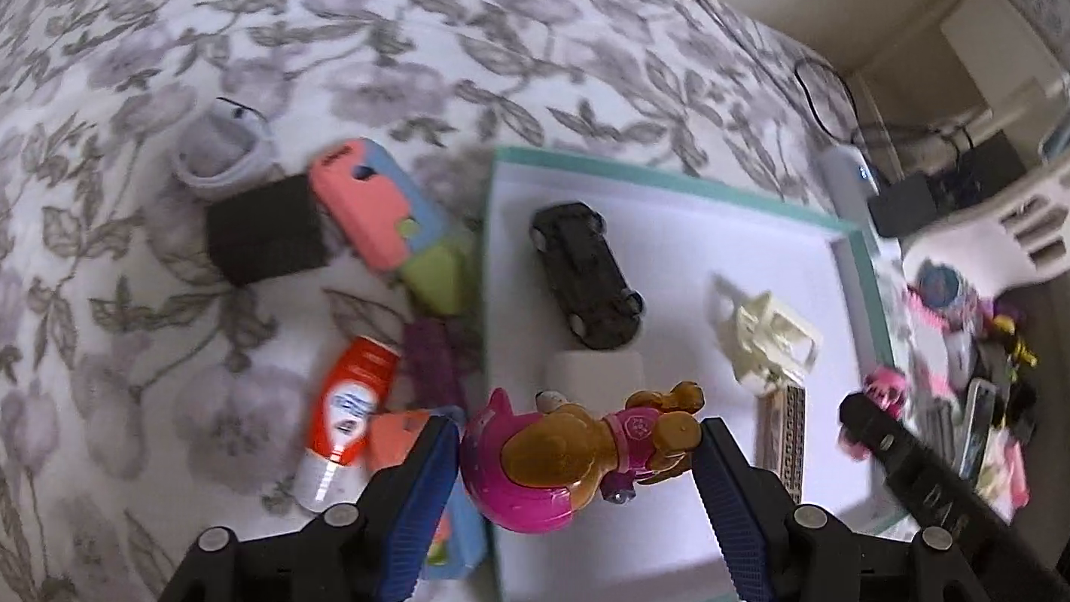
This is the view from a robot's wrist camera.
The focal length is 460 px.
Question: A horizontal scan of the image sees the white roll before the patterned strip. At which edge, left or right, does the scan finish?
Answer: right

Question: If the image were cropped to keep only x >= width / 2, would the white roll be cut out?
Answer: yes

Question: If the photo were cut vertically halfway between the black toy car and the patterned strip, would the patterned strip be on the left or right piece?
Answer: right

